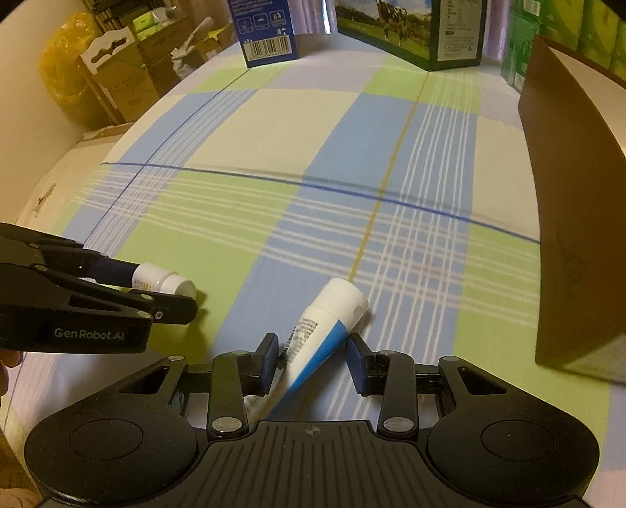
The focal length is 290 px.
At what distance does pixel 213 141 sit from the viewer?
0.31 m

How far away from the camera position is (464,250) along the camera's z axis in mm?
195

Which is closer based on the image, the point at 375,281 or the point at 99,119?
the point at 375,281

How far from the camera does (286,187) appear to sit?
249 mm

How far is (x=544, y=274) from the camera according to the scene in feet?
0.55

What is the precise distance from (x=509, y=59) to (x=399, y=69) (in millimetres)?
189

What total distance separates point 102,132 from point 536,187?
5.239 ft

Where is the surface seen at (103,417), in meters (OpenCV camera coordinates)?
(-0.049, 0.034, 0.049)

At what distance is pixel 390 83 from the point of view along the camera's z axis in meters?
0.32

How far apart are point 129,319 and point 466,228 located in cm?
22.7

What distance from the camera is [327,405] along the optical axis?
158 mm

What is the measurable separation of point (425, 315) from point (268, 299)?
0.344 ft

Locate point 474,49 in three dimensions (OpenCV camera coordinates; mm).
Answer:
(261, -356, 314)

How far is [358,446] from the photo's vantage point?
0.171 ft

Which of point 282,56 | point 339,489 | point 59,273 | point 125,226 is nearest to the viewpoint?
point 339,489

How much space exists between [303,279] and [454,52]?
0.42 m

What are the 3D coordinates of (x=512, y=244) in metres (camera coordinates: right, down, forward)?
(0.157, -0.021, 0.191)

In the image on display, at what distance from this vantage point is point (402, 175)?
0.24 m

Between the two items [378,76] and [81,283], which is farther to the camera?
[378,76]

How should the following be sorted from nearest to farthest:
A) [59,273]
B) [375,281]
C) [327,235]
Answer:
[59,273]
[375,281]
[327,235]

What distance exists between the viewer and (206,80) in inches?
16.46

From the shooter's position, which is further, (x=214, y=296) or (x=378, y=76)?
(x=378, y=76)

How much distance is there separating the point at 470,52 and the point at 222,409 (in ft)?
1.76
